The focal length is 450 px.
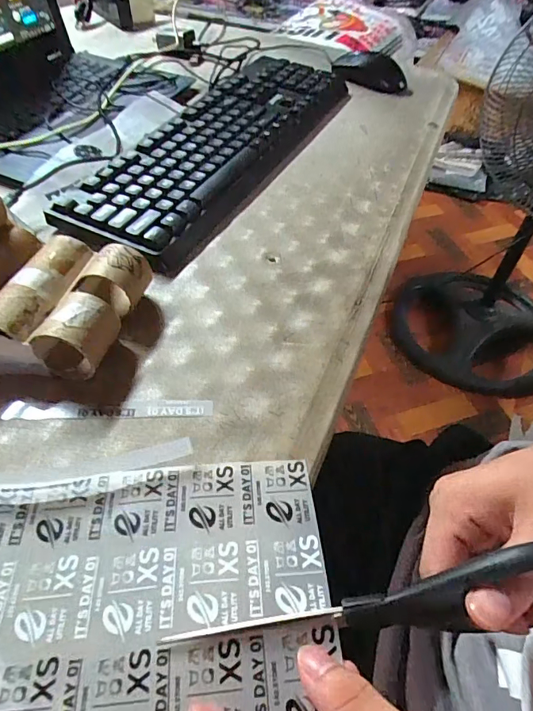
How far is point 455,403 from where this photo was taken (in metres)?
1.25

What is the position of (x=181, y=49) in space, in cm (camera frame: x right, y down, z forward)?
(-12.7, -45.6, 67.4)

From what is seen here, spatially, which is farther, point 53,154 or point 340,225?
point 53,154

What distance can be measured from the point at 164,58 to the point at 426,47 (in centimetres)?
221.0

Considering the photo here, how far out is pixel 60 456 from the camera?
10.65 inches

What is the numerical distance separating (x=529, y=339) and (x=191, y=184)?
4.289 ft

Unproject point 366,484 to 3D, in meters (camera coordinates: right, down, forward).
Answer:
(0.098, 0.128, 0.442)

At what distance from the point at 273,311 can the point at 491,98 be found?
0.87 metres

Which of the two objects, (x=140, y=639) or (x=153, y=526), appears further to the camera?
(x=153, y=526)

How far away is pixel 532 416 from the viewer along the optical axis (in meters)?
1.22

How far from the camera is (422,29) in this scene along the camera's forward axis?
2333 millimetres

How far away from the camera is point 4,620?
0.694ft

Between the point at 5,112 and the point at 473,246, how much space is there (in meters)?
1.70

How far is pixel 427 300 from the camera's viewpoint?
4.927 feet

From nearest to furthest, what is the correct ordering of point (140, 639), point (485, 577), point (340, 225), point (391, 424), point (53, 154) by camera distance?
1. point (485, 577)
2. point (140, 639)
3. point (340, 225)
4. point (53, 154)
5. point (391, 424)

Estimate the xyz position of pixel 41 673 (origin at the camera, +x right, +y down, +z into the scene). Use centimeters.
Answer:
(-9.9, 14.0, 19.8)

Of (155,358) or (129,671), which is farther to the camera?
(155,358)

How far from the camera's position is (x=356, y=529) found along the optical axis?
414mm

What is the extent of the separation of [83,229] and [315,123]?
1.119ft

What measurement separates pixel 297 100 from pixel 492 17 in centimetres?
234.1

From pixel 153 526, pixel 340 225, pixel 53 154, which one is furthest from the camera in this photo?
pixel 53 154

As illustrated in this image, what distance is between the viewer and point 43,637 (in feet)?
0.68

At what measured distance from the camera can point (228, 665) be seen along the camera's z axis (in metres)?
0.19
